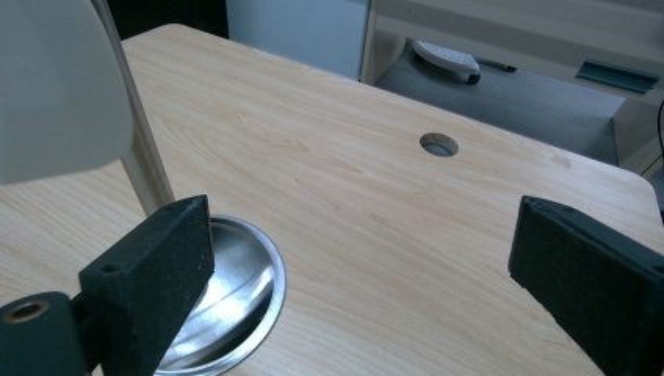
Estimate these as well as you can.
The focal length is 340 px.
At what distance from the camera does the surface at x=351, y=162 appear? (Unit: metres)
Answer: 0.399 metres
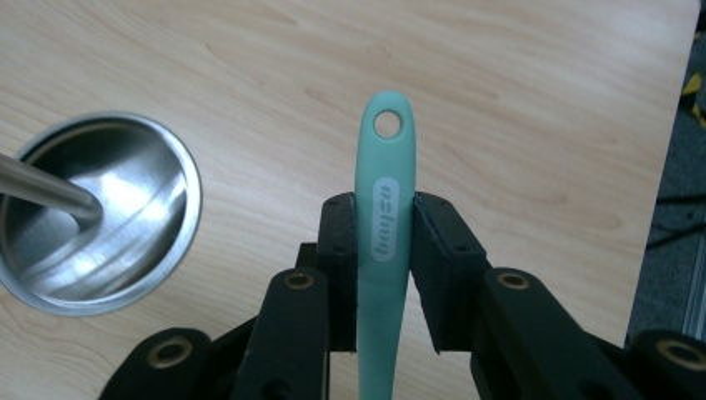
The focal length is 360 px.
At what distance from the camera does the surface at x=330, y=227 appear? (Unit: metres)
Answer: 0.086 metres
